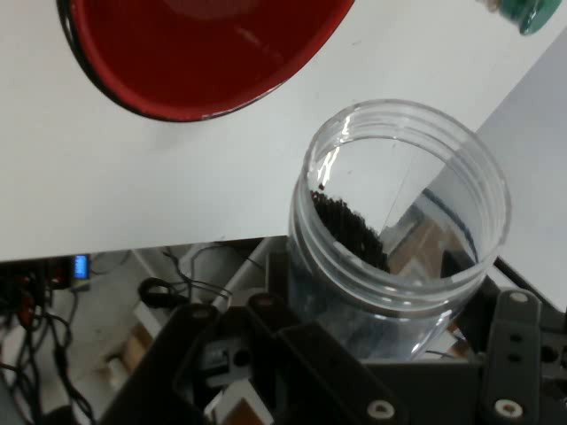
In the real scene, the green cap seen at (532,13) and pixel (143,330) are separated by 152.9 cm, point to point.
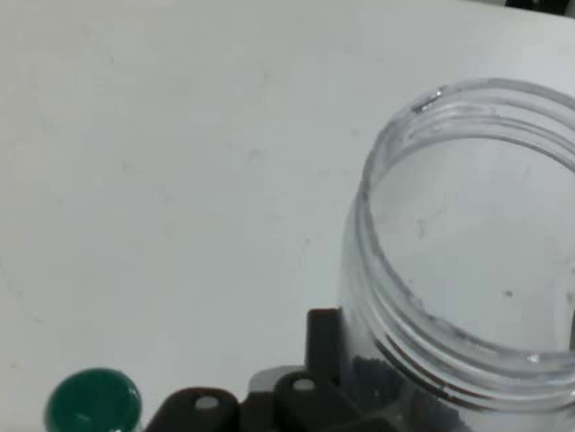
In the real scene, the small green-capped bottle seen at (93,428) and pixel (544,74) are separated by 47.2 cm, point to point.
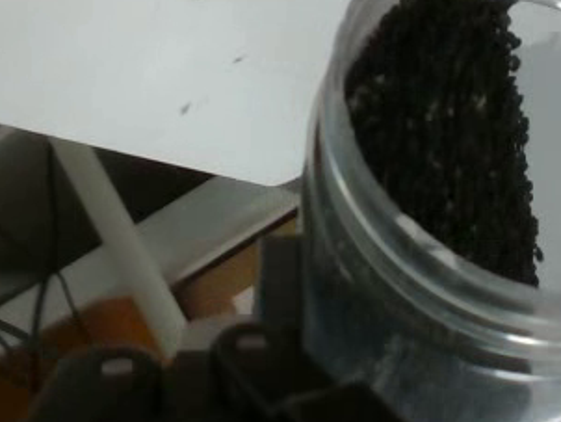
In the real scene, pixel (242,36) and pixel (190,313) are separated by 88.3 cm, point to point.
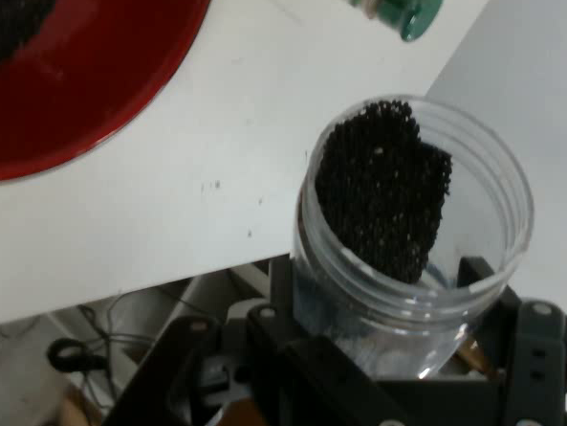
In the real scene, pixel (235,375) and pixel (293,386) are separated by 2.9 cm, point to point.
